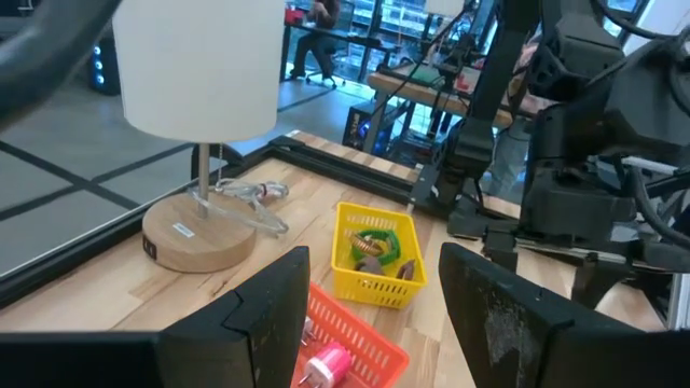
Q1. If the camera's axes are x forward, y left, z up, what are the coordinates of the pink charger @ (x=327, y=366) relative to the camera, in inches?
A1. 12.2, 0.7, -6.0

